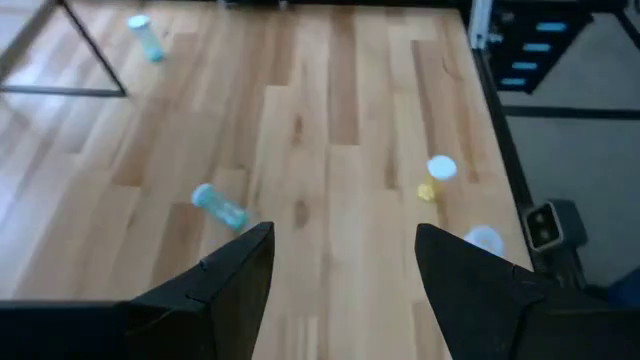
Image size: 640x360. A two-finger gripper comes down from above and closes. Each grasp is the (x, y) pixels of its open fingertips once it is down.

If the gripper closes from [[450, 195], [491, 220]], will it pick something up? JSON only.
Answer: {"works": false, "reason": "misses"}

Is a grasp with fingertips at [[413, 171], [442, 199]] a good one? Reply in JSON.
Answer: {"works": true}

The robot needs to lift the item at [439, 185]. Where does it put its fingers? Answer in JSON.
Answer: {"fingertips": [[414, 169], [453, 192]]}

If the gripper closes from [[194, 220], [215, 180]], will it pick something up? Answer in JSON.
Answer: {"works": true}

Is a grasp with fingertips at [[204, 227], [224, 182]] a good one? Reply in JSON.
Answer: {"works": true}

